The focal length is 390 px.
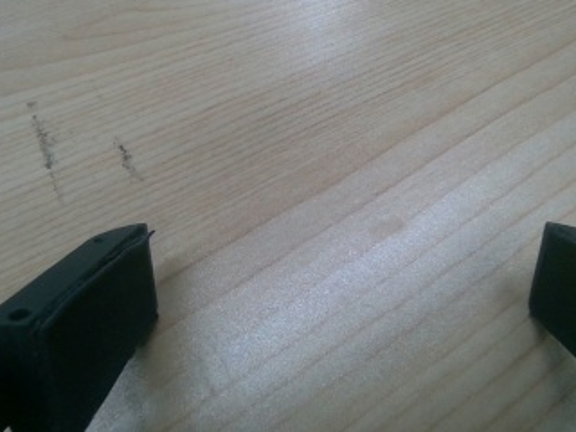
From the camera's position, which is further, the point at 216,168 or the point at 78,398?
the point at 216,168

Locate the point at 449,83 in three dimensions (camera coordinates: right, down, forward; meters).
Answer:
(0.054, -0.044, 0.128)

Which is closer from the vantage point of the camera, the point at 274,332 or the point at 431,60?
the point at 274,332

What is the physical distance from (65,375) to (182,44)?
0.12 m

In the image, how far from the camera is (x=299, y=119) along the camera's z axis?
123 mm

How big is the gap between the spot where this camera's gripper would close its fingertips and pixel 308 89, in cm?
5.2

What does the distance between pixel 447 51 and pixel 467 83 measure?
1.6cm

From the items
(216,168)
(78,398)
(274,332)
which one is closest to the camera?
(78,398)

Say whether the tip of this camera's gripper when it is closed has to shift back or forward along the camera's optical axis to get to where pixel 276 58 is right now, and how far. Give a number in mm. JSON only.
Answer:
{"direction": "forward", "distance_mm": 22}

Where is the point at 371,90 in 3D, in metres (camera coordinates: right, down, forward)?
(0.028, -0.041, 0.127)

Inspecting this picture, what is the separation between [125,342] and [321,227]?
5.5cm

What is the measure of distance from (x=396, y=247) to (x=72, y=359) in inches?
3.00

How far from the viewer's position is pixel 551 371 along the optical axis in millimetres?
88

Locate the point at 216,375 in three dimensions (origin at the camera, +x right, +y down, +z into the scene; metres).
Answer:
(-0.016, 0.037, 0.091)

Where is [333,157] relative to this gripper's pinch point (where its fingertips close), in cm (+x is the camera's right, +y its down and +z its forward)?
(0.1, -2.5, 0.3)

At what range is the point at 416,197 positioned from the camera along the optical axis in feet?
0.36

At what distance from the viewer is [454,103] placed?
0.406ft

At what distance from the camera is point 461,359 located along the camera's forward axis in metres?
0.09

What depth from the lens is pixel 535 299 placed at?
9.2cm

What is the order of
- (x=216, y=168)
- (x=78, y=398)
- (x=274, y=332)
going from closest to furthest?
(x=78, y=398) → (x=274, y=332) → (x=216, y=168)

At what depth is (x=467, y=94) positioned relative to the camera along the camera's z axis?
12.5cm

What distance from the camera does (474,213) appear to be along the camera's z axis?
106mm

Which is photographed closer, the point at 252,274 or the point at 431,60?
the point at 252,274

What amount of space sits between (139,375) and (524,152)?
122mm

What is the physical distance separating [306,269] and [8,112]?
0.362 feet

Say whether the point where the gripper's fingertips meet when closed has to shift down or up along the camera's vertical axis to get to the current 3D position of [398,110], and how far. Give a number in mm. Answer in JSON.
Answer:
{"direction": "up", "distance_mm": 41}

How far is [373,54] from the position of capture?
135 millimetres
